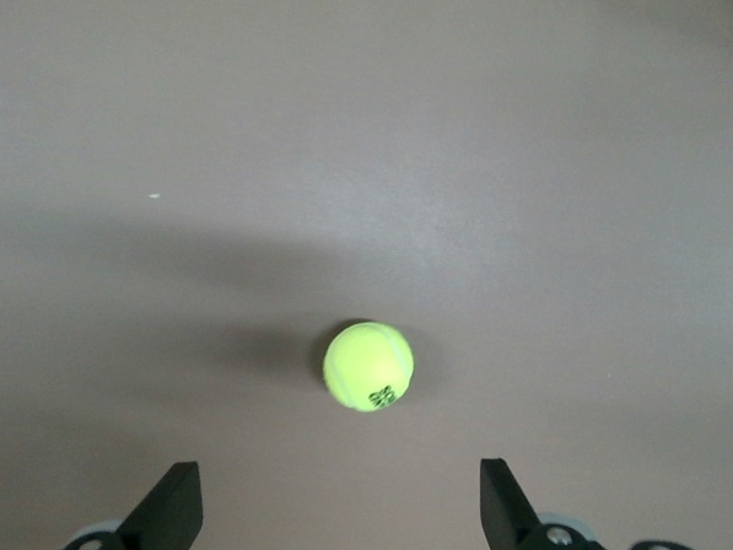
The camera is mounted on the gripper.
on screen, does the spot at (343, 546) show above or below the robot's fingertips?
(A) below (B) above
A
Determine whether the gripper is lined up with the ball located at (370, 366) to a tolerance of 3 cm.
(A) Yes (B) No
A
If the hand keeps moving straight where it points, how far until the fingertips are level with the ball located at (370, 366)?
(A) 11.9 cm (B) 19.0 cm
B
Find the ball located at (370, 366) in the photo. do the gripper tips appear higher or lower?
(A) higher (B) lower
B
